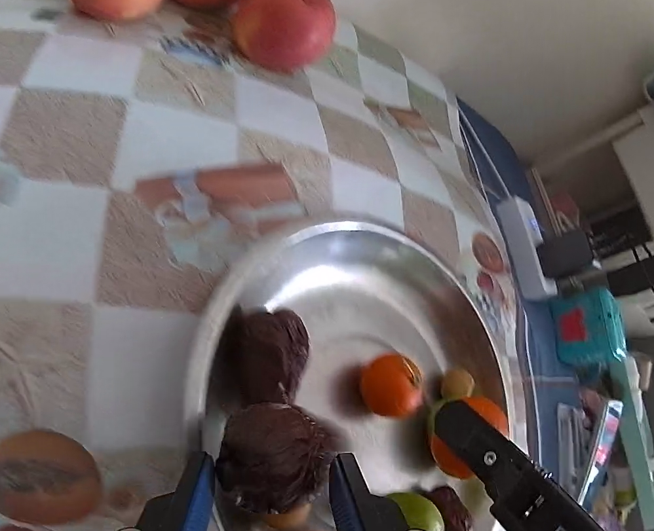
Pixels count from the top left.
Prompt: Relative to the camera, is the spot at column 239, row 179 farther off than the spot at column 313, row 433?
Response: Yes.

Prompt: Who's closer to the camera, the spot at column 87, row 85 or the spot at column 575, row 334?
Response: The spot at column 87, row 85.

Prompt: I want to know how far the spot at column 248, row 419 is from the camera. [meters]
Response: 0.125 m.

